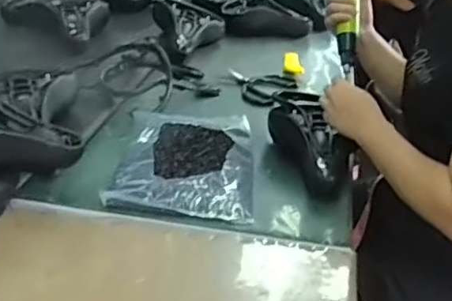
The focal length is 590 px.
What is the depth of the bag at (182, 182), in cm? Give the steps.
Opposite edges: (99, 192), (253, 192)
Physical span ≈ 25.5 cm
Apparent span = 253 − 99 = 154 px
Depth = focal length × physical span ÷ apparent span = 590 × 25.5 ÷ 154 = 97.7 cm
